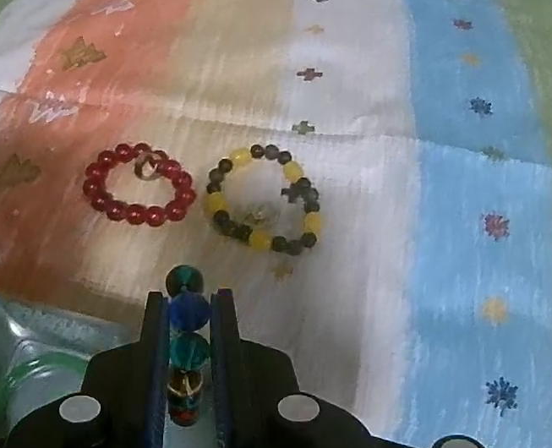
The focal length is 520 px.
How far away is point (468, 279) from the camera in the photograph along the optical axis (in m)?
0.310

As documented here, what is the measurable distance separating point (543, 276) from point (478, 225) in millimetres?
58

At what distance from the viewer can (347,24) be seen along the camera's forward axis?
438 mm

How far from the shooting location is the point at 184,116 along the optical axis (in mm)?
367

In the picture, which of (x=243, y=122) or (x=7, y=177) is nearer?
(x=7, y=177)

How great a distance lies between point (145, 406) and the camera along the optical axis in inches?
3.15

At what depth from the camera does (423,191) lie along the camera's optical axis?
34.0cm

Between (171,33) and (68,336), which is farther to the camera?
(171,33)

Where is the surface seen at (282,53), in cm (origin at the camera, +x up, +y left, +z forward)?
(13.8, -0.8, 41.0)

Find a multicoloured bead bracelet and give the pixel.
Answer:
[187, 352]

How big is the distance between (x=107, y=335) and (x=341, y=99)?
0.249m

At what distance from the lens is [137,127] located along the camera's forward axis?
35.9 cm

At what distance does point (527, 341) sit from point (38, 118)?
14.62 inches

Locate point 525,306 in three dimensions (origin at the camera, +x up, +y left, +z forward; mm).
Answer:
(-54, -160, 303)

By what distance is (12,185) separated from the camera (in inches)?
12.58

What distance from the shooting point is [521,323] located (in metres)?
0.296

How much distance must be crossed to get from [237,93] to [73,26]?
173 millimetres

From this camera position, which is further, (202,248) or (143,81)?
(143,81)
